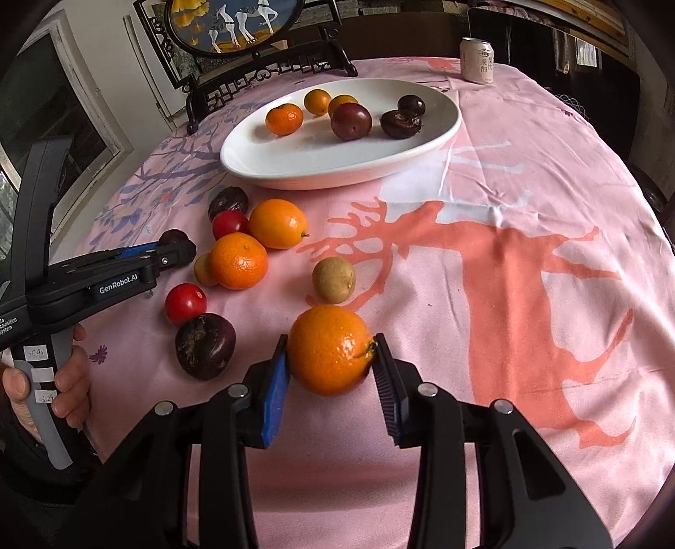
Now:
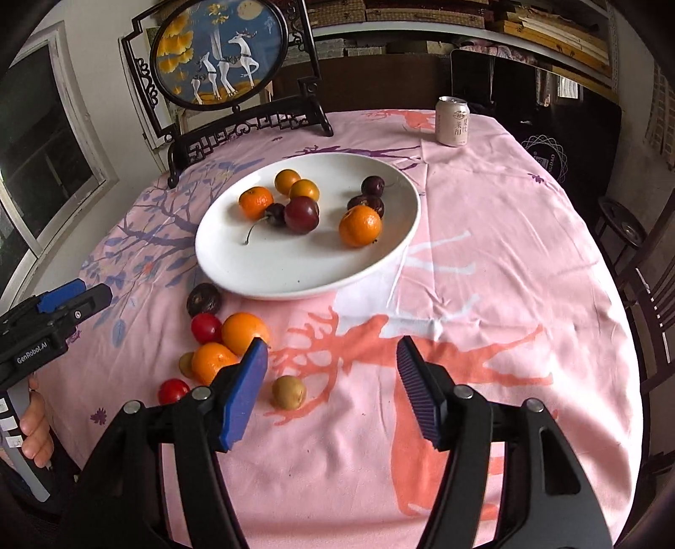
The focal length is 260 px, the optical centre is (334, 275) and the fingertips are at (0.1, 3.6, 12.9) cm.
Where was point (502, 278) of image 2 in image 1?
[551, 180]
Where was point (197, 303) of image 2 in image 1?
[220, 205]
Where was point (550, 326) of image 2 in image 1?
[604, 230]
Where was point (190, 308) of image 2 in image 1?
[211, 212]
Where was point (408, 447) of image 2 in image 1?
[488, 347]
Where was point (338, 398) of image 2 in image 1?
[396, 285]
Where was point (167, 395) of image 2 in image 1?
[175, 301]
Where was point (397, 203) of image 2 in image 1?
[435, 104]
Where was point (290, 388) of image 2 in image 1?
[337, 266]
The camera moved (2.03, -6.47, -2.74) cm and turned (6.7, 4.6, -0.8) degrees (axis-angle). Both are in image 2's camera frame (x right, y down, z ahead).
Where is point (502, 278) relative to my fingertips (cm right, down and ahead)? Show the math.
Same point in image 1: (551, 180)
Lens distortion: too large to triangulate
Depth by eye ≈ 21.0 cm
Right of the camera ≈ 16.0 cm
Down from the camera ≈ 0.3 cm
Offset = (right, down, depth) − fingertips = (16.0, 0.3, 21.0) − (0.1, 3.6, 12.9) = (15.9, -3.3, 8.1) cm
Is that point where the fingertips would close? no
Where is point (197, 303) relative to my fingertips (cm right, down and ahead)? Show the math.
Same point in image 1: (220, 205)
Lens distortion: too large to triangulate
Depth by eye ≈ 22.8 cm
Right of the camera ≈ -13.4 cm
Down from the camera ≈ 2.7 cm
Offset = (right, down, depth) − fingertips = (-13.4, 2.7, 22.8) − (0.1, 3.6, 12.9) = (-13.5, -0.9, 9.9) cm
Is that point where the fingertips would close? no
